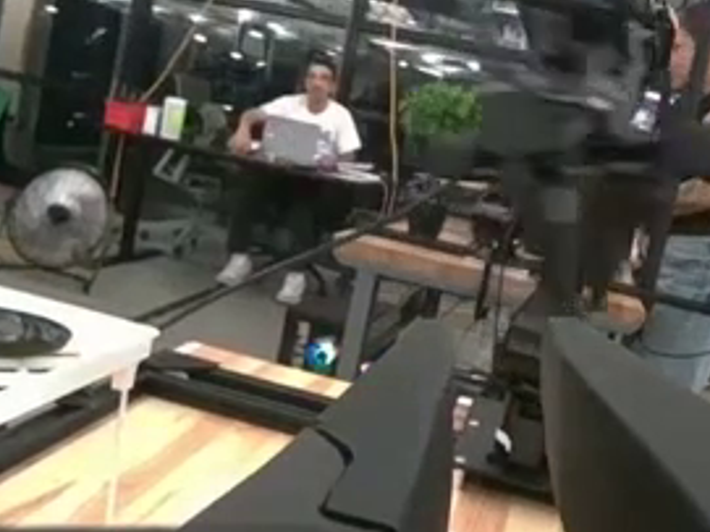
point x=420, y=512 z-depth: 7 cm
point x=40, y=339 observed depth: 45 cm
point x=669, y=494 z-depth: 6 cm
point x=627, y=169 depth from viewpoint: 46 cm
